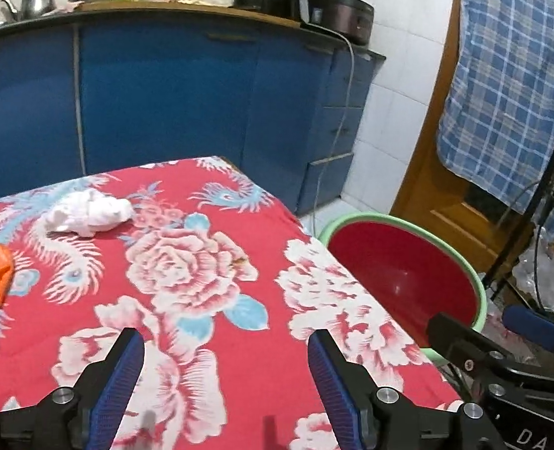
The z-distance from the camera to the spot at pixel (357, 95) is 48.4 inches.
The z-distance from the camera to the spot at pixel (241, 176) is 16.6 inches.
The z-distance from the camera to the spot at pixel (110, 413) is 2.6 inches.
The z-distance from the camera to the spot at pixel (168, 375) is 7.1 inches.
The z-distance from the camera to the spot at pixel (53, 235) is 10.2 inches.
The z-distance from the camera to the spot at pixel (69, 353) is 6.7 inches.
